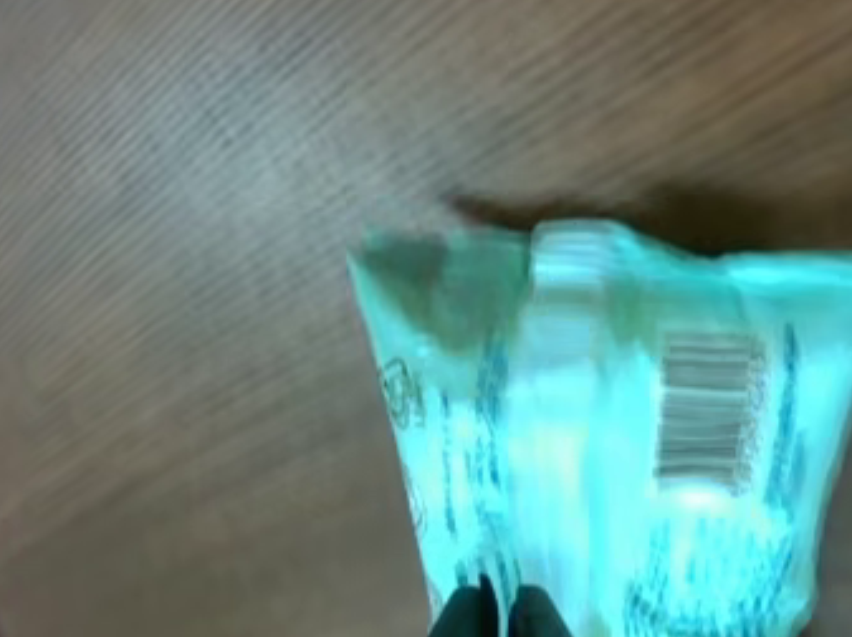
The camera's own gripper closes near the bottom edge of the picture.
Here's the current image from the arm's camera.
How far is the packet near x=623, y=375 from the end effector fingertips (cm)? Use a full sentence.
Measured from the fingertips, the packet near x=623, y=375 is 3.9 cm away.
